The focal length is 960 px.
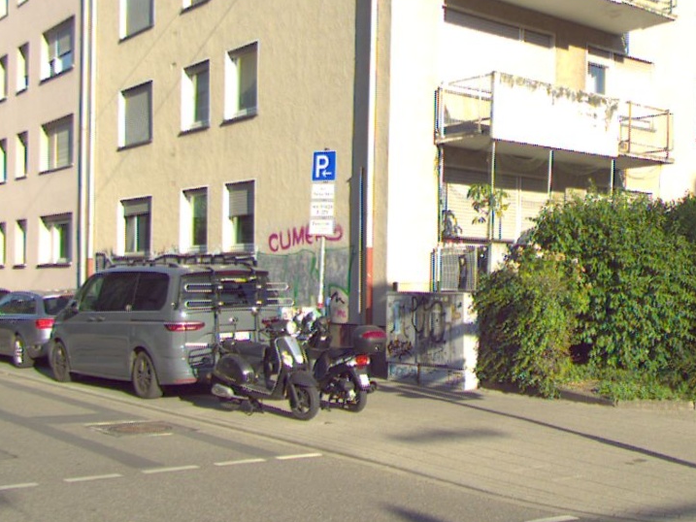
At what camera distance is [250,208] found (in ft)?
67.1

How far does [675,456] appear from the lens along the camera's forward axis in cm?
894

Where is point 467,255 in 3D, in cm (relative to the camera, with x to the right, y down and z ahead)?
(216, -9, 1711)

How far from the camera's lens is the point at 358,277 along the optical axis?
56.1 ft

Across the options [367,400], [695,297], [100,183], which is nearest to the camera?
[367,400]

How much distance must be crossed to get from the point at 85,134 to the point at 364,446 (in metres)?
20.3

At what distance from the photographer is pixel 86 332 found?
15634 millimetres

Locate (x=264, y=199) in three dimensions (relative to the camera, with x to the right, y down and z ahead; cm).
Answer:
(-165, -119, 1979)

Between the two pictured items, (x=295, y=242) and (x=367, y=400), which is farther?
(x=295, y=242)

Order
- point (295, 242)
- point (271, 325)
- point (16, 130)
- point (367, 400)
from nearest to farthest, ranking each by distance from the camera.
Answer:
point (271, 325)
point (367, 400)
point (295, 242)
point (16, 130)

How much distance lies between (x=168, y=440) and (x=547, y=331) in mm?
5664

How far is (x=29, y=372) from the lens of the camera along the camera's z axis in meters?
17.9

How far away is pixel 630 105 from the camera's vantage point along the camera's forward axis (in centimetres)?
2014

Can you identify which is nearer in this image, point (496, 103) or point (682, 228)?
point (682, 228)

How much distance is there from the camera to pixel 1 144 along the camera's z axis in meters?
35.0

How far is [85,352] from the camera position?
15759 mm

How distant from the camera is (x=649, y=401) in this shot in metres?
12.2

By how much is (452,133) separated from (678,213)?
4147 mm

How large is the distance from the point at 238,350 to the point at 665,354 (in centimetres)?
649

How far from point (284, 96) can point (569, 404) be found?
31.3 feet

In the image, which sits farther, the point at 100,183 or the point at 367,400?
the point at 100,183

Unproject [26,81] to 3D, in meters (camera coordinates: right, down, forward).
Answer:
(-10.18, -5.48, 32.11)

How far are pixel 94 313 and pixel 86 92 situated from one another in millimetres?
13703
